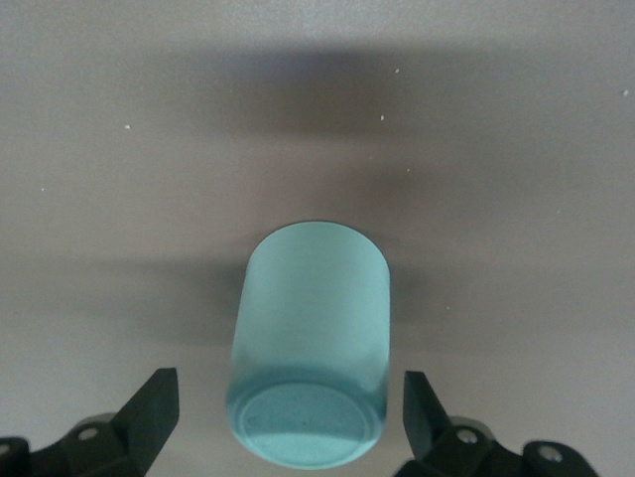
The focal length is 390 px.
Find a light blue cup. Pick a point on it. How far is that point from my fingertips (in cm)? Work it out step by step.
Where the fingertips would meet: at (294, 380), depth ≈ 16.4 cm
Light blue cup: at (308, 392), depth ≈ 12.1 cm
Ahead = object depth - fingertip depth = 12.1 - 16.4 = -4.3 cm
Right of the fingertips ≈ 0.7 cm
Down from the fingertips ≈ -1.2 cm
Straight-line distance = √(ahead² + right² + down²) = √((-4.3)² + 0.7² + (-1.2)²) = 4.5 cm
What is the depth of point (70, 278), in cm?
20.9
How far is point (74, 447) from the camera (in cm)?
9.8
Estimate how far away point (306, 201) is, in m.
0.179
